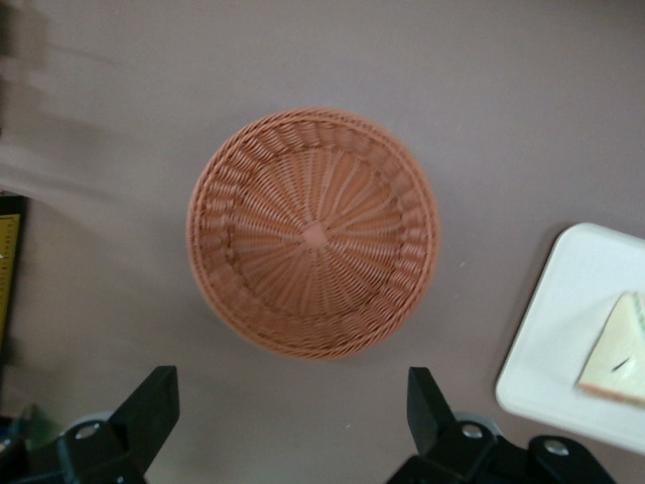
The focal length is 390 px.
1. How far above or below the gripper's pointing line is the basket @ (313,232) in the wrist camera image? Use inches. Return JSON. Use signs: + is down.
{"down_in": -0.6}
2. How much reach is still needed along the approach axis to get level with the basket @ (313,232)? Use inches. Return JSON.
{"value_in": 13.2}
